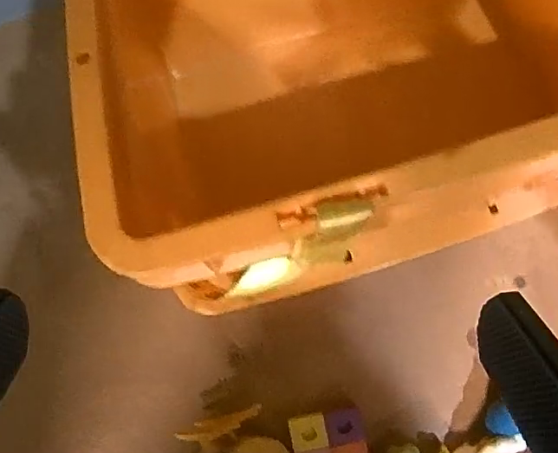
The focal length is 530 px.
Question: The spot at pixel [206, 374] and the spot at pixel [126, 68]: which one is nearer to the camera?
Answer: The spot at pixel [126, 68].

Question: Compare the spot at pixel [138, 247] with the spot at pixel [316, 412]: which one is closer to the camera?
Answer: The spot at pixel [138, 247].

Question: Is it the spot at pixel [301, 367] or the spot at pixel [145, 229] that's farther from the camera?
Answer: The spot at pixel [301, 367].

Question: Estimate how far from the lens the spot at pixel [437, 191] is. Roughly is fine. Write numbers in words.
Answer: Seven inches.

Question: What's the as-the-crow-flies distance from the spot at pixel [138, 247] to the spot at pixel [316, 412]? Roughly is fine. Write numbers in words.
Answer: Seven inches.

